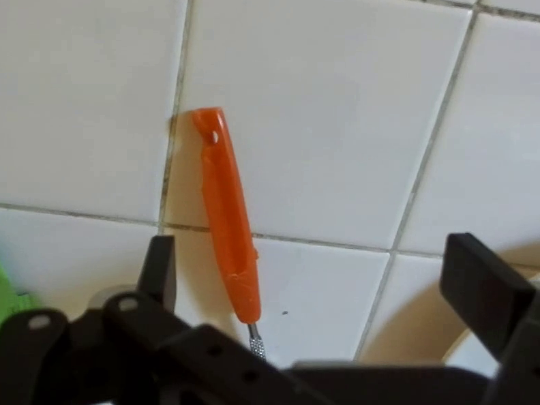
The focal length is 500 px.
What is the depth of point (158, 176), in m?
0.222
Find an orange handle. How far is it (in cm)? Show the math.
Pixel: (221, 183)
Opposite edges: (208, 220), (246, 211)
Apparent size = √((246 − 208)² + (220 − 211)²) = 39 px
Physical size ≈ 1.7 cm
Distance from the camera = focal length × physical size / apparent size = 500 × 1.7 / 39 = 21.8 cm
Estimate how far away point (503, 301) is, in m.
0.128
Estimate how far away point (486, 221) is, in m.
0.237
